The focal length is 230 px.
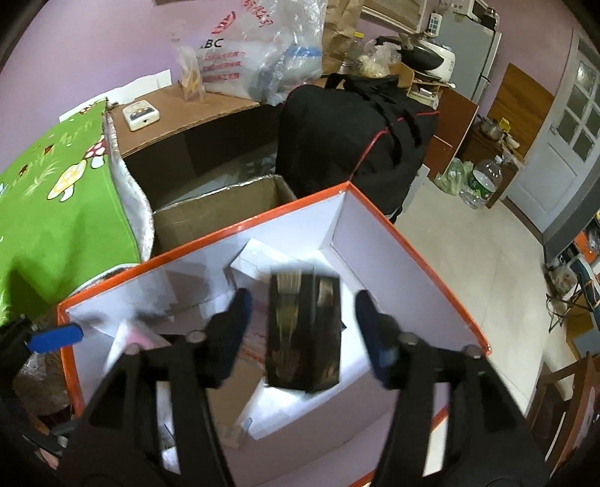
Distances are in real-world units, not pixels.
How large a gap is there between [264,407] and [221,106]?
17.21 inches

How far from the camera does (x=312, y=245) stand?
0.300m

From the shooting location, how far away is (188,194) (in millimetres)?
738

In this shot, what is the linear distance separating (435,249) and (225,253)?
118.5cm

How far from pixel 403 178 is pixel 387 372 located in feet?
1.625

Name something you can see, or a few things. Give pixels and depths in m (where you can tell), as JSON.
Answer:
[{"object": "black bag", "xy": [356, 142], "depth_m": 0.321}, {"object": "open brown cardboard box", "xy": [218, 214], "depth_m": 0.404}, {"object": "water bottle", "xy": [484, 184]}]

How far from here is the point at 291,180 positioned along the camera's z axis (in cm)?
42.5

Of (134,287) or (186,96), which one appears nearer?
(134,287)

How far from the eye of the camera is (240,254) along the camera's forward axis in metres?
0.202

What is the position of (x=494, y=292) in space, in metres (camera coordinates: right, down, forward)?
(1.103, 0.339, 0.970)

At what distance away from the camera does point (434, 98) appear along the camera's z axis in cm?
94.7

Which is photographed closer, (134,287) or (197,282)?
(134,287)

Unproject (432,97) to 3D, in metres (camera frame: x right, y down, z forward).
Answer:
(0.697, -0.737, 0.945)

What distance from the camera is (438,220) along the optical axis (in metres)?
1.236

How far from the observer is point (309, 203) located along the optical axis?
0.228 meters

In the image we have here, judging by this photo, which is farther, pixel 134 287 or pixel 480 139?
pixel 480 139

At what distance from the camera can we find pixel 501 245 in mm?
1204

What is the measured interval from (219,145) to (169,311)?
2.063 ft
